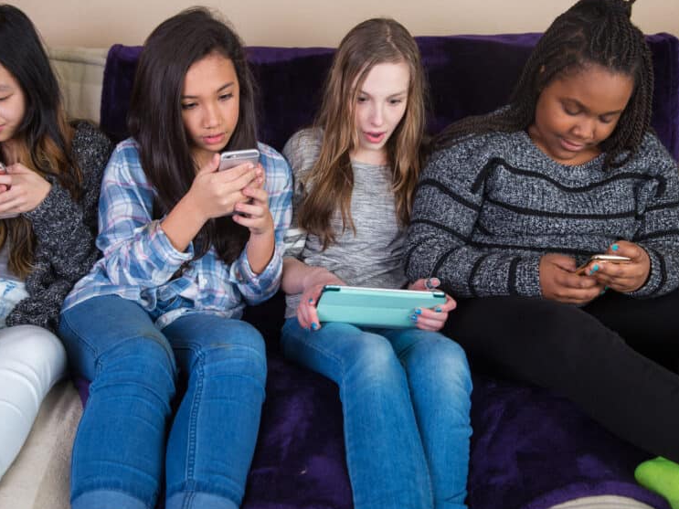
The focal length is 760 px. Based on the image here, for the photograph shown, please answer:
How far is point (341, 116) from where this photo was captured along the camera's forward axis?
4.94 ft

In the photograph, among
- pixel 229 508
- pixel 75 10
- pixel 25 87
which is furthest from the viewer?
pixel 75 10

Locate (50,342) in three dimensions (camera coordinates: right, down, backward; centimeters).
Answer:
(-47, 14, -123)

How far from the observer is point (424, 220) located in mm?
1454

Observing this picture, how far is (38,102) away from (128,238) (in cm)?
31

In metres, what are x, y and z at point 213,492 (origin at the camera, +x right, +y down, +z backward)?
(-0.17, 0.32, -1.03)

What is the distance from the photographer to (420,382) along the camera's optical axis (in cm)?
124

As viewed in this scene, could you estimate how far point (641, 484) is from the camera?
115cm

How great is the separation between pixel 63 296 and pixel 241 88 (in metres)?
0.52

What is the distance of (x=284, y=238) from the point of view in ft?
5.06

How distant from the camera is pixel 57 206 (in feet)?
4.43

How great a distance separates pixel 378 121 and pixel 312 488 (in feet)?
2.25

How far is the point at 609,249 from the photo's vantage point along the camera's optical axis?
1.36 metres

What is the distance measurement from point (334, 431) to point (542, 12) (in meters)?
1.44

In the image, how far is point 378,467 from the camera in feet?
3.56

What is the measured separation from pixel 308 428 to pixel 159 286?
1.35 feet

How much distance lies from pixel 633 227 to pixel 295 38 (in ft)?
3.45

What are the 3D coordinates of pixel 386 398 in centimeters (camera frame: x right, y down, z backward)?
(7, 22, -116)

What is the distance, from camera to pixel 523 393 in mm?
1318

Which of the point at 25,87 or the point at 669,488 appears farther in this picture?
the point at 25,87

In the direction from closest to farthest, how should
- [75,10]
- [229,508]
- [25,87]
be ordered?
[229,508] < [25,87] < [75,10]

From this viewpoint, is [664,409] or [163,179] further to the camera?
[163,179]

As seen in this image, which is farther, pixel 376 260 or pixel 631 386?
pixel 376 260
